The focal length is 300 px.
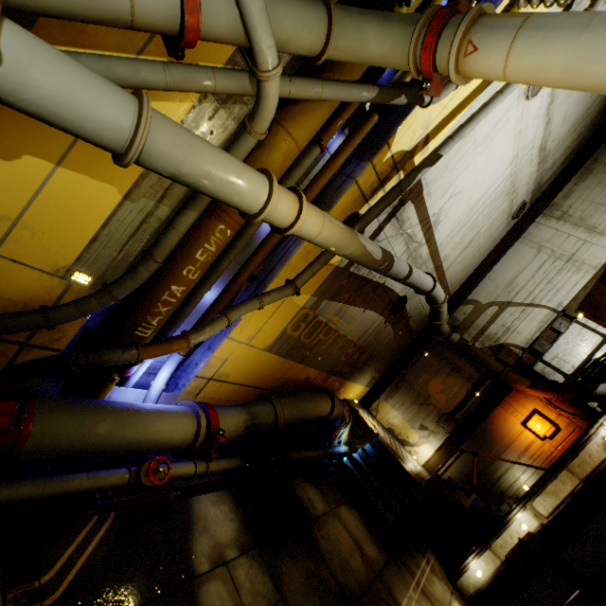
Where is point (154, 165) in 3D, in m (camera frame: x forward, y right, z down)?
(2.69, -1.31, -1.22)

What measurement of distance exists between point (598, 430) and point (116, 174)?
12.0 meters

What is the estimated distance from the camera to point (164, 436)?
4762 mm

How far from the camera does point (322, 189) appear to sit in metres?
6.04

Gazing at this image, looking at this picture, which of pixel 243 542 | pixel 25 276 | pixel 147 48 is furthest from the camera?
pixel 243 542

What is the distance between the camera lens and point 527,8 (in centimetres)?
613

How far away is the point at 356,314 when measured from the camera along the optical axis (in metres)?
9.02

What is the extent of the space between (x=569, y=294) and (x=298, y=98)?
12.8 meters

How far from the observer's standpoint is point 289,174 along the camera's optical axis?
16.6 ft

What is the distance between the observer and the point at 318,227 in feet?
14.0

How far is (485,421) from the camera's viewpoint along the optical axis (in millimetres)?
11398

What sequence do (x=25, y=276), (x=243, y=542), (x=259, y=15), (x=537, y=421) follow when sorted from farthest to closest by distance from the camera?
1. (x=537, y=421)
2. (x=243, y=542)
3. (x=25, y=276)
4. (x=259, y=15)

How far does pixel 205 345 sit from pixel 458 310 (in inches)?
440

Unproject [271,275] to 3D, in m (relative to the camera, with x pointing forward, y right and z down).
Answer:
(6.14, -0.64, -0.57)

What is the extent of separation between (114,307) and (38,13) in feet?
11.0

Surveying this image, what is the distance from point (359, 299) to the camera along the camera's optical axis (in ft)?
28.2

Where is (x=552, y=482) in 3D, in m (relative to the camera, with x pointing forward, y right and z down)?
(8.13, 6.70, 4.82)

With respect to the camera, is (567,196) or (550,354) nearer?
(550,354)

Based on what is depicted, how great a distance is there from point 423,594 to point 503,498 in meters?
4.02

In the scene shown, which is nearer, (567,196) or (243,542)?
(243,542)

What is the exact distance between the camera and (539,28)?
2.54 m

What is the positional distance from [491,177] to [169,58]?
9555 millimetres

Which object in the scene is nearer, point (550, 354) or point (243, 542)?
point (243, 542)
